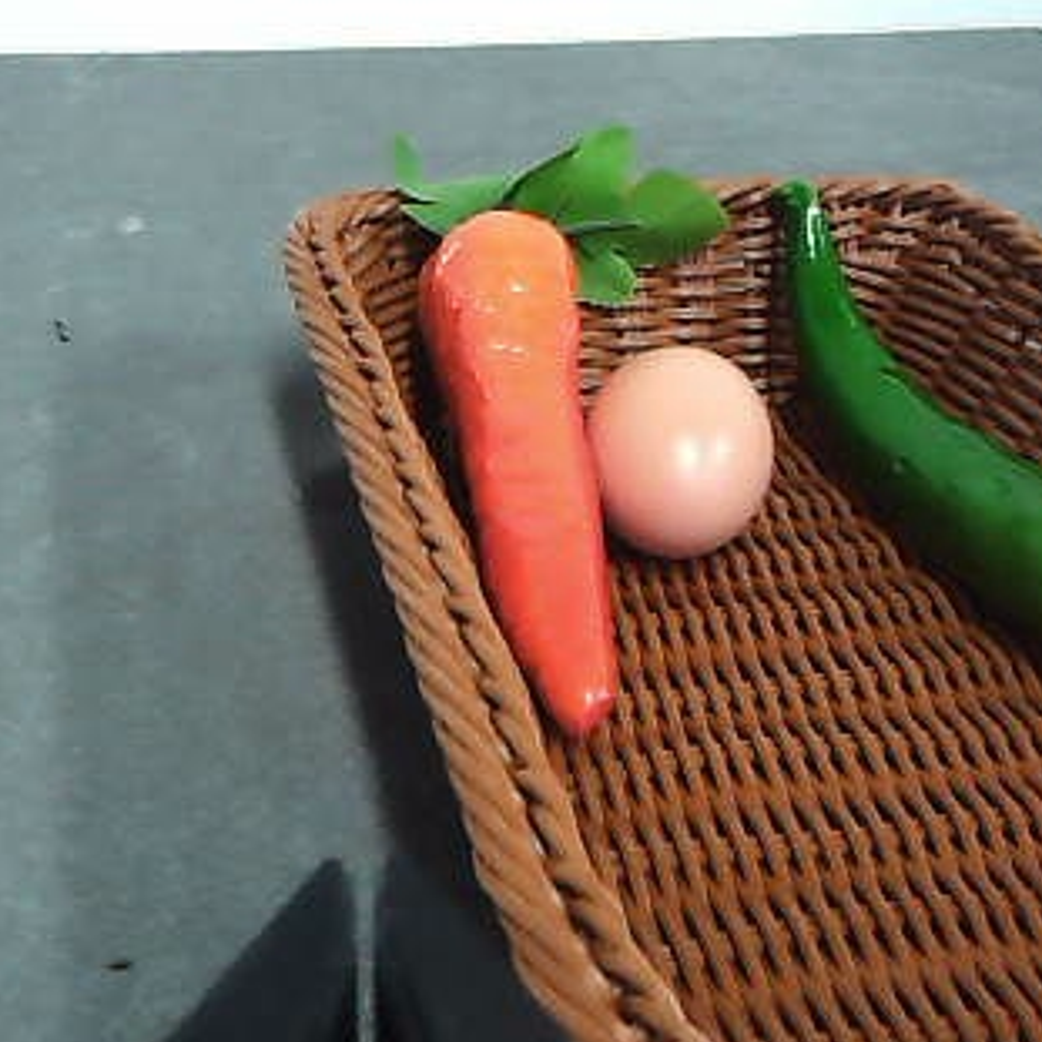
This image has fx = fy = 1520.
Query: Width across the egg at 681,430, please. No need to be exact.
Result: 4 cm
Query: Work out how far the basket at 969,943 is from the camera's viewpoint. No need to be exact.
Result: 26 cm
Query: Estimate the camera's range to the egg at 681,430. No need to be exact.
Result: 34 cm
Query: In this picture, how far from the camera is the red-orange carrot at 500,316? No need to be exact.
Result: 35 cm
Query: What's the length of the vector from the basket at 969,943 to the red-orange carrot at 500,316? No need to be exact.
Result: 17 cm
